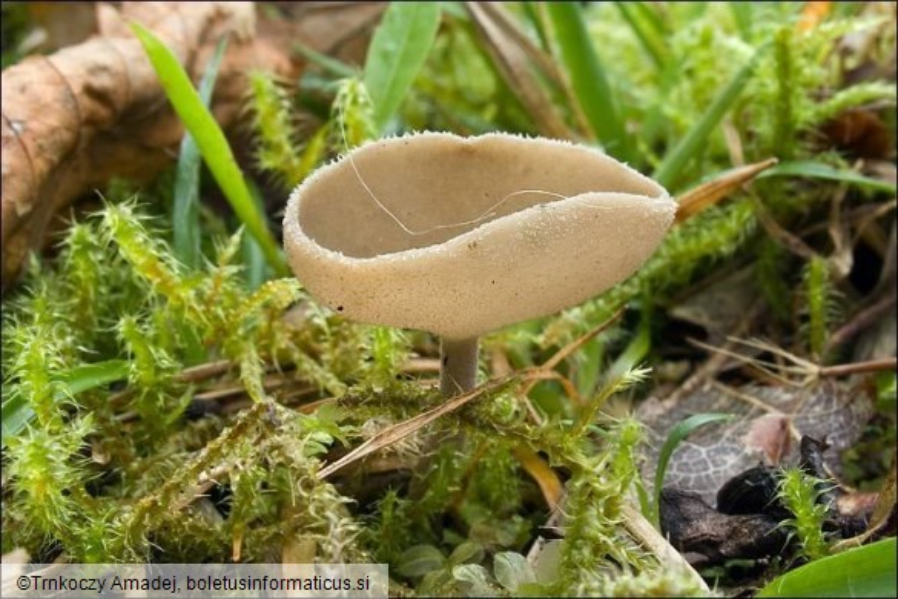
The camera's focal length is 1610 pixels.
Where along the depth axis is the green plant leaf located at (211,143), counting from the camera in centimeters? No need to be exact. Write numbers in words.
seventeen centimetres
So how far away from us is the twig located at (657,544) in this picture in centimeters? No need to be exact. Write numbers in words.
thirteen centimetres
How far is it from point (332,36) over to the twig located at (657,544) in centimeters? No need to be exact. Write numbers in words.
eleven centimetres
Estimate the true distance between the curled dry leaf located at (751,429) and the green plant leaf located at (211,143). I need it in centimeters. No need to be exact. Write numbers in words.
six centimetres
From the camera, how far is the curled dry leaf located at (751,429) in centimeters? No need to be exact. Write numbers in words.
sixteen centimetres
how far is it point (323,215) to point (54,34)
I need it in centimeters. No need to be exact. Write numbers in words.
eight centimetres
camera to point (332,36) distance pls
I need it in centimeters. No need to be exact. Write numbers in words.
twenty-two centimetres
